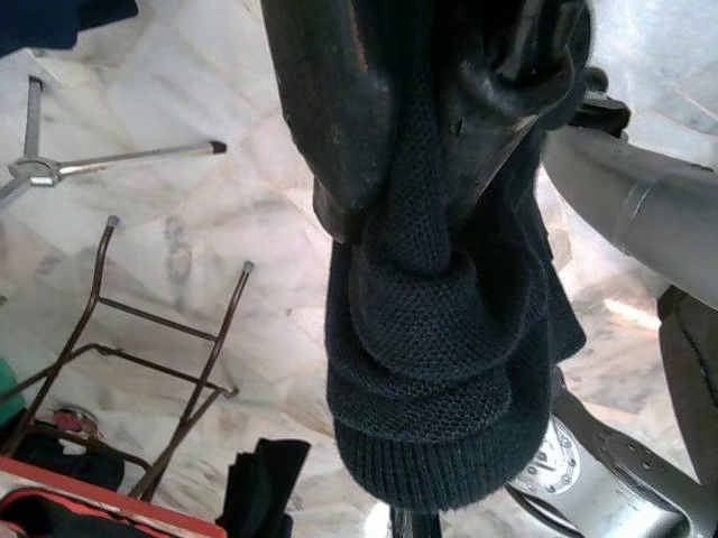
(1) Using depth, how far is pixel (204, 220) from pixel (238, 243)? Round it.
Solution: 10 centimeters
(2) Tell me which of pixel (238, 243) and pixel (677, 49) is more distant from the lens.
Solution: Pixel (238, 243)
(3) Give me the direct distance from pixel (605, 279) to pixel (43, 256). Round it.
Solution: 159 centimeters
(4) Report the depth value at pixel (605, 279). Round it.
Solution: 109 centimeters
